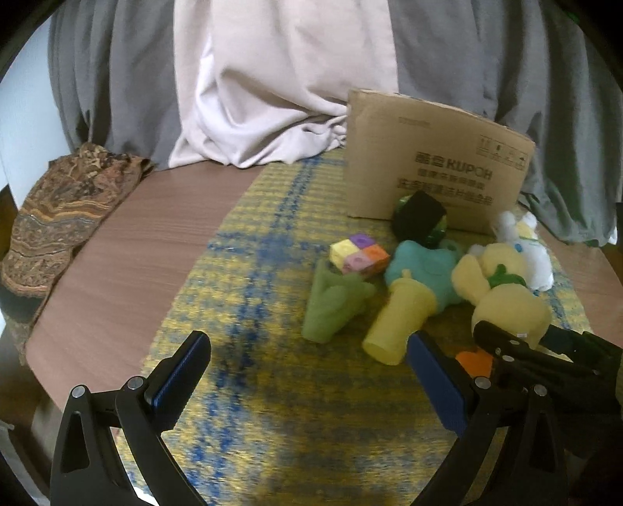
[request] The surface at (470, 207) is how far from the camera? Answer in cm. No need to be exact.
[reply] Depth: 25 centimetres.
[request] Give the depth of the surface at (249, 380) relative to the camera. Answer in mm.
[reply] It's roughly 152 millimetres from the lens.
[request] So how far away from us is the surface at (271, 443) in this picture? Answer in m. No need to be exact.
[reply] 0.12 metres or so.
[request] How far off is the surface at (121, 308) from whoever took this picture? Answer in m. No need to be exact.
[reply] Depth: 0.20 metres.
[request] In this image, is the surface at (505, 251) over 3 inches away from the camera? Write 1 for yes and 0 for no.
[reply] 1
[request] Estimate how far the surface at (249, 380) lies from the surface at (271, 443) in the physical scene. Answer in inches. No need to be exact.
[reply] Somewhere around 2 inches.
